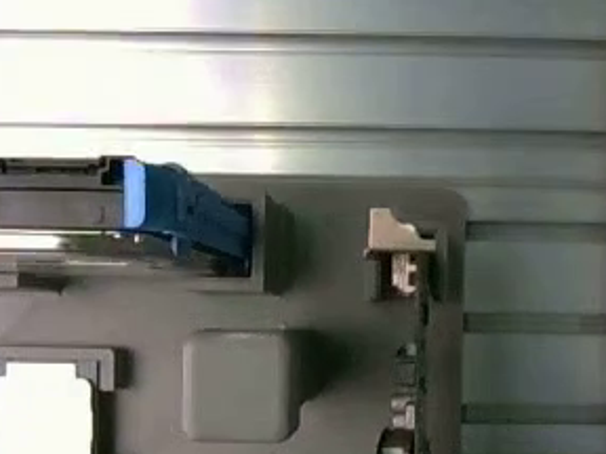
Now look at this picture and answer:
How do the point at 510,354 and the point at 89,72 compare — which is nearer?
the point at 510,354

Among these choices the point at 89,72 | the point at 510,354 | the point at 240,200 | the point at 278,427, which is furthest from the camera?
the point at 89,72

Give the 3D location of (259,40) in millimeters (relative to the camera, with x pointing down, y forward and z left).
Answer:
(-79, 375, 17)

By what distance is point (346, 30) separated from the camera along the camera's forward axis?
0.370m

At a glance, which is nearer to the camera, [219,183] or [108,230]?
[108,230]

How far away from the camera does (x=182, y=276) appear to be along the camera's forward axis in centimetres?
31.8

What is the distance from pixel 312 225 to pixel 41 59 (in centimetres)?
13.9

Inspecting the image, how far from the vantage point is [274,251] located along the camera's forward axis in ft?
1.104

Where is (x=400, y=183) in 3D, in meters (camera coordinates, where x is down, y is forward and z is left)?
(-0.018, 0.359, -0.042)

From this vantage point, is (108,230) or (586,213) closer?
(108,230)

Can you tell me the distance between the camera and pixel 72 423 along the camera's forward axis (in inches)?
13.61

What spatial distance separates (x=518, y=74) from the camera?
0.358 meters

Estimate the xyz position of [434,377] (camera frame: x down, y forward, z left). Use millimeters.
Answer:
(64, 344, -56)

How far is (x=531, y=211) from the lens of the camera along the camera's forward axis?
351 millimetres

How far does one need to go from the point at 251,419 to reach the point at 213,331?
25 millimetres

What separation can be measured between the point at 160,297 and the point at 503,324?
14.7 cm

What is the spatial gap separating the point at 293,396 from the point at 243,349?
1.8cm

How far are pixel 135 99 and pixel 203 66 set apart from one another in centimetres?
3.3

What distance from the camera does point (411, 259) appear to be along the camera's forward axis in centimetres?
27.5

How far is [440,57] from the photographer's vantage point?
0.363 m

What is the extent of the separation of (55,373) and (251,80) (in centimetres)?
14.8

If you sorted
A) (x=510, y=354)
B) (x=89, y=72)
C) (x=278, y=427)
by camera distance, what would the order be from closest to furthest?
(x=278, y=427)
(x=510, y=354)
(x=89, y=72)

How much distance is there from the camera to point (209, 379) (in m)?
0.215
